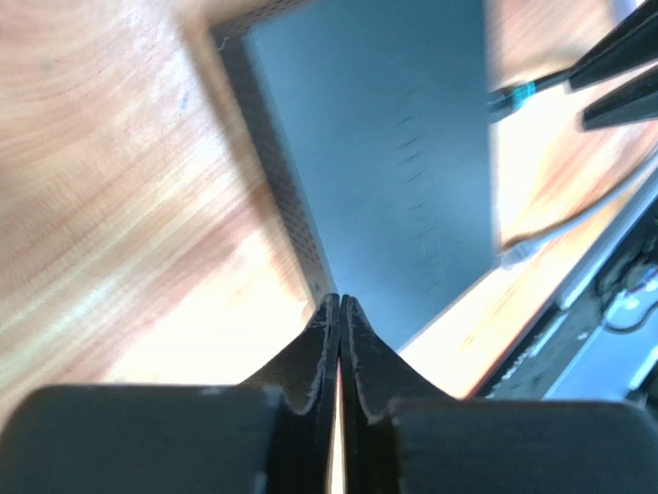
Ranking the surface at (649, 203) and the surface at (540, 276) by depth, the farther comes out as the surface at (649, 203).
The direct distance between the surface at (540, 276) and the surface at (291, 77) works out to 29.8 cm.
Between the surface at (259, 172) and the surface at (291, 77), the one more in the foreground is the surface at (291, 77).
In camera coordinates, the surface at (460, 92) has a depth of 17.2 cm.
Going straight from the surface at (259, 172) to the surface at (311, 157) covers 2.7 cm.
